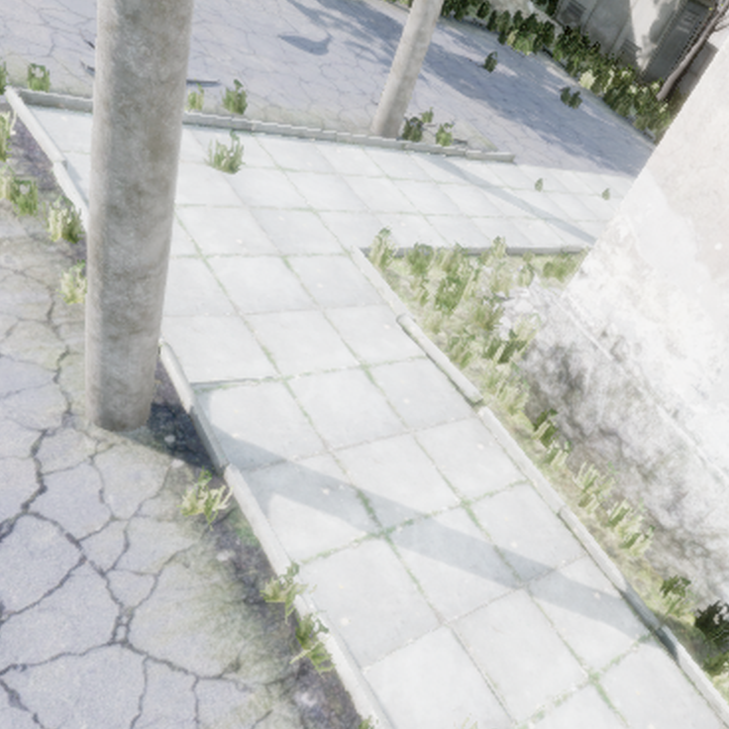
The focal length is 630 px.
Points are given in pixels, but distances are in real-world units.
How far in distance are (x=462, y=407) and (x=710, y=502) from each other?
2.83 m

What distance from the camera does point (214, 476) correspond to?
5.47 metres

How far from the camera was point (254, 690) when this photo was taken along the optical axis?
13.7ft

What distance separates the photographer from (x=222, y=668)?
4237 millimetres

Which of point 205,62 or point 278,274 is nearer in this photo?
point 278,274

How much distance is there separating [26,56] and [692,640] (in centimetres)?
1104

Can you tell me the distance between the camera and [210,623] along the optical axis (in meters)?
4.47

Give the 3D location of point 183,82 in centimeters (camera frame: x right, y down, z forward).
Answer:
(-98, -154, 403)

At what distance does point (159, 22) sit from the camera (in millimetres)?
3713

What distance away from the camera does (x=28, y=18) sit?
10729 millimetres

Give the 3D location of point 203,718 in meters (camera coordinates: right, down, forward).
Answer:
(-1.04, 2.31, 3.96)

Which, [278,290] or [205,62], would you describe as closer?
[278,290]

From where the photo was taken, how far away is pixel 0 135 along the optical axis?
767 centimetres

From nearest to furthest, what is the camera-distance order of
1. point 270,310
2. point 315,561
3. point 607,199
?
point 315,561
point 270,310
point 607,199

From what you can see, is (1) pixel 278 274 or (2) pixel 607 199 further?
(2) pixel 607 199

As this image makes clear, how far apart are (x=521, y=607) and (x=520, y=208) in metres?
8.73

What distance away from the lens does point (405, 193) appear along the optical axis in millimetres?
10976

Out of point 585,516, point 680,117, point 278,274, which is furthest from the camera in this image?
point 278,274

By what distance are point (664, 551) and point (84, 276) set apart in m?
6.54

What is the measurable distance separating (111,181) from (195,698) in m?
3.27

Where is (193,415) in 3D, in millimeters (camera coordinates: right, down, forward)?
(-1470, 490, 5783)

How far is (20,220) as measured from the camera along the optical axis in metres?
7.19

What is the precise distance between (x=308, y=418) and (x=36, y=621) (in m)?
2.90
